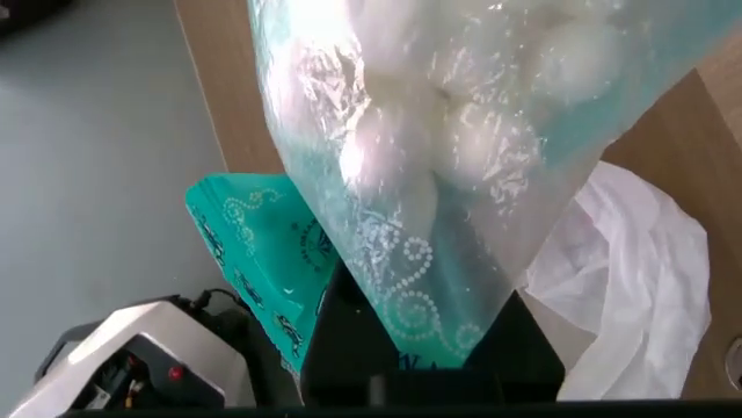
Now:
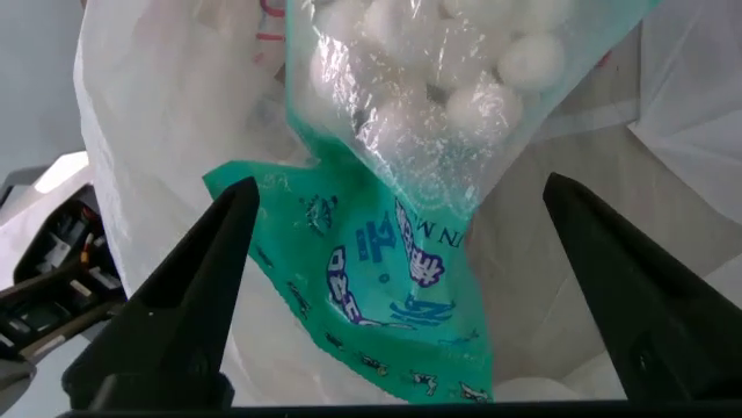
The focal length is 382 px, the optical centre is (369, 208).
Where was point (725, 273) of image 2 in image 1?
[575, 364]
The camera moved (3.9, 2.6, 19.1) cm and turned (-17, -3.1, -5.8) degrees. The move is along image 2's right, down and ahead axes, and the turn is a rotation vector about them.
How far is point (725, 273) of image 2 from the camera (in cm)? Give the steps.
Same point in image 1: (575, 364)
Lens distortion: small
Corrected for the turn = (575, 364) rotated by (17, 3.1, 5.8) degrees = (574, 265)
Shift in x = 574 - 725 = -151 px
Pixels from centre = 574 - 369 = 205 px
Depth = (focal length × move right - pixels from centre × move ahead) / shift = (382 × 3.9 - 205 × 19.1) / (-151) = (1489.8 - 3915.5) / (-151) = -2425.7 / (-151) = 16.1 cm
